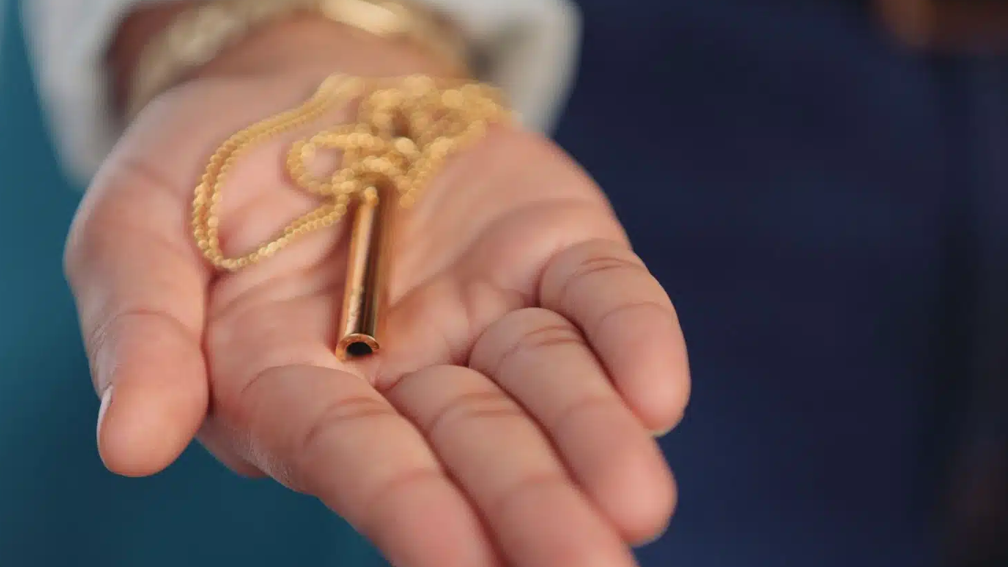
camera depth of the gold jewelry at pixel x=267, y=9 = 0.34 m
camera depth of pixel x=769, y=249 = 0.37 m
camera depth of the metal tube pendant = 0.27 m
camera depth of the gold beaded chain = 0.30 m
camera depth of pixel x=853, y=471 = 0.35 m
camera depth of pixel x=195, y=232 = 0.27 m
depth to pixel x=956, y=541 = 0.36 m
